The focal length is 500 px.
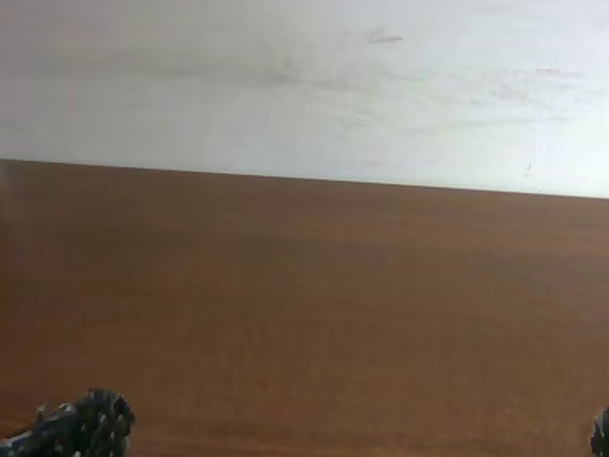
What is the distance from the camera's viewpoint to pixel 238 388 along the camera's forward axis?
32.8 centimetres

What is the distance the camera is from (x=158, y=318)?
0.398 metres

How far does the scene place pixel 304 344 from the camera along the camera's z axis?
363 mm

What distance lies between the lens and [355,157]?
61.9cm

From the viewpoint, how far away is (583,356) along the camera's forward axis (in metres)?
0.335

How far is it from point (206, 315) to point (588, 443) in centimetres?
28.0

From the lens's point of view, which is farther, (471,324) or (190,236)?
(190,236)

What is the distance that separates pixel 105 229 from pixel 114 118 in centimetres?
19.8

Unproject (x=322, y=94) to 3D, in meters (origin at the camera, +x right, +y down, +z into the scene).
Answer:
(0.023, -0.157, 0.591)

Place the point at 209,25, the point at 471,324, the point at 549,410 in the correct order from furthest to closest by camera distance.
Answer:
the point at 209,25 > the point at 471,324 > the point at 549,410

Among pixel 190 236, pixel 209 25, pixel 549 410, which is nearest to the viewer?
pixel 549 410

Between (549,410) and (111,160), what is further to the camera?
(111,160)

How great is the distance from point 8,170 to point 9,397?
42.3 cm

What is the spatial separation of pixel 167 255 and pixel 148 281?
4.3 centimetres

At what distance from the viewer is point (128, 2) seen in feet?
1.940

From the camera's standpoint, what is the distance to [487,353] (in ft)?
1.128

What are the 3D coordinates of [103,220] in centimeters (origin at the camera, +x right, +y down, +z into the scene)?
(-20.5, -0.8, 54.6)

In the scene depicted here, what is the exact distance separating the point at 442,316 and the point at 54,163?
21.66 inches

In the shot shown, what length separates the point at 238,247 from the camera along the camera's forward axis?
0.487 m

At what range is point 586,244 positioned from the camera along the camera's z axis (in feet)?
1.548

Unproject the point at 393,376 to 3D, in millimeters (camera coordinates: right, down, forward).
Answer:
(61, 100, 330)

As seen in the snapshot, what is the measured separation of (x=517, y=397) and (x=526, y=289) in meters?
0.131
